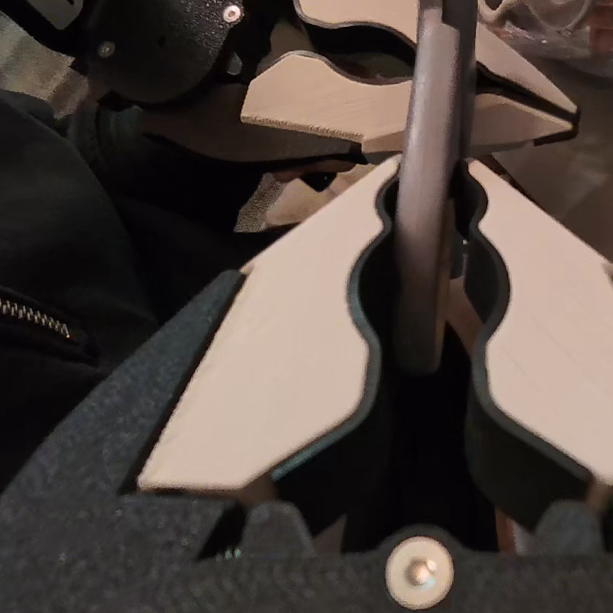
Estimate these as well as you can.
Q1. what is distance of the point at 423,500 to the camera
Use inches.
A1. The point at 423,500 sits about 10.6 in away.

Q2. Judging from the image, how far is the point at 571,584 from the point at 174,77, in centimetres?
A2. Around 18.1 cm.

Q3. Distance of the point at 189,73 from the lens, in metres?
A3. The camera is 0.186 m from the point at 189,73.

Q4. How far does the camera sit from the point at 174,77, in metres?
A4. Close to 0.188 m.

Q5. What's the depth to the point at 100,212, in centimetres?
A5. The camera is 26.5 cm from the point at 100,212.

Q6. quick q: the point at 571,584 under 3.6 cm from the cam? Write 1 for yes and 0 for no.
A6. 0

